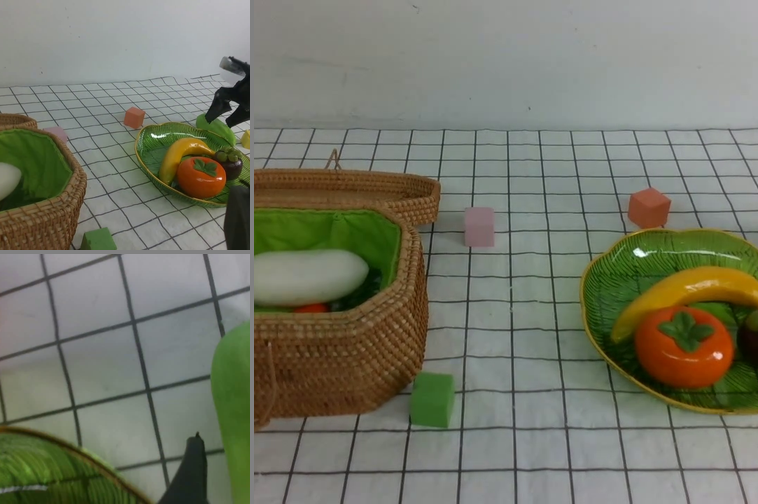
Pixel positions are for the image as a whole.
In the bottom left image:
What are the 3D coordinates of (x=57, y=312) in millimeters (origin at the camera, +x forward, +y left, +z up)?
(223, 45, 45)

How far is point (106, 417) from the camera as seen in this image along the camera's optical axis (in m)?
0.205

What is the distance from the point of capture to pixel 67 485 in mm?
198

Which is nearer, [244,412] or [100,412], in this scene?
[244,412]

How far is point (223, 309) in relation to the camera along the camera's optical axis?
0.182 metres

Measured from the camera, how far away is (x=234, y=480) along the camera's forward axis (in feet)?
0.464

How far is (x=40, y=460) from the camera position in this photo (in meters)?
0.199

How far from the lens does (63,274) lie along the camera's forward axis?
0.222m

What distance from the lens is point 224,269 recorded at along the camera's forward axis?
0.180m

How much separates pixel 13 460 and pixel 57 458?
0.092 ft

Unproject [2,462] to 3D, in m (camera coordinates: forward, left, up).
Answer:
(0.203, 0.073, -0.051)

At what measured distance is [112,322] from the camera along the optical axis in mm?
208

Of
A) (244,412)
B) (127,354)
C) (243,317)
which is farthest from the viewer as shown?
(127,354)

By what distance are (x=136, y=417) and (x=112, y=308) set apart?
2.83 inches

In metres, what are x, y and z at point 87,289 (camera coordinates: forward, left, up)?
(0.215, 0.024, 0.059)

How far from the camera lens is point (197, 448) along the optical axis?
103mm

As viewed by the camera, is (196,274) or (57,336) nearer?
(196,274)

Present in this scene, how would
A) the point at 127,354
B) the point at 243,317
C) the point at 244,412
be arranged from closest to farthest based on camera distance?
the point at 244,412 → the point at 243,317 → the point at 127,354

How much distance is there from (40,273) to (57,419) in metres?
0.100

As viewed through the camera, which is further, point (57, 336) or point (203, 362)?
point (57, 336)

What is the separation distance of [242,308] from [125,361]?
79mm

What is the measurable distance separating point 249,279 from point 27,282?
149 mm

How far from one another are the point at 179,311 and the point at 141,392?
0.181 ft
